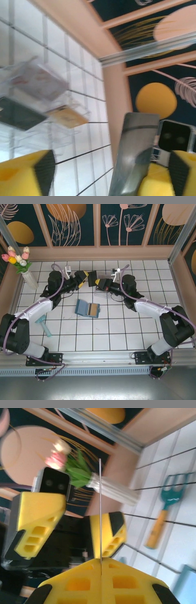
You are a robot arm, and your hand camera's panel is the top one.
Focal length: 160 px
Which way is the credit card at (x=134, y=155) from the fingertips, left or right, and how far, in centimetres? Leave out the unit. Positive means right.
1.7
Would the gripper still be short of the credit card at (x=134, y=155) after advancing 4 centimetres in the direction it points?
No.
